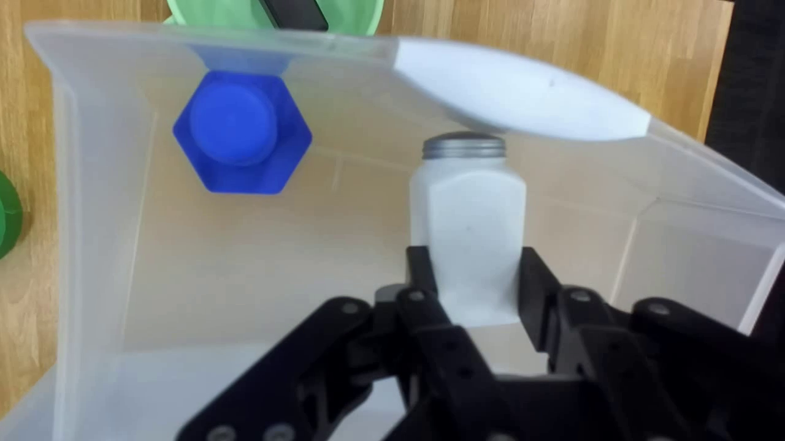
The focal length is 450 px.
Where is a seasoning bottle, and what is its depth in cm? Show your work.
Position in the image: (474, 227)
Endpoints: (410, 229), (524, 229)
Span in pixels = 524 − 410 = 114 px
Real span ≈ 4.0 cm
Distance = focal length × real span ÷ span in pixels = 450 × 4.0 ÷ 114 = 15.8 cm
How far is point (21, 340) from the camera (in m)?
0.38
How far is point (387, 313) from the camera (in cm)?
12.7
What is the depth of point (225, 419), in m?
0.08
